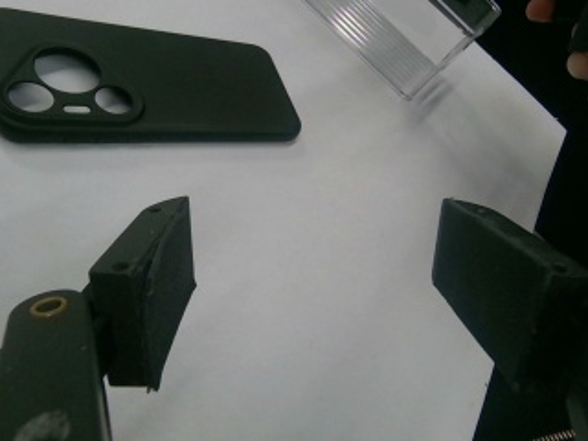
straight-line distance the case at [133, 78] to the spot at pixel [293, 269] = 132 mm
the case at [133, 78] distance to camera = 206 mm
deeper of the spot at pixel [59, 94] and the spot at pixel [180, 56] = The spot at pixel [180, 56]
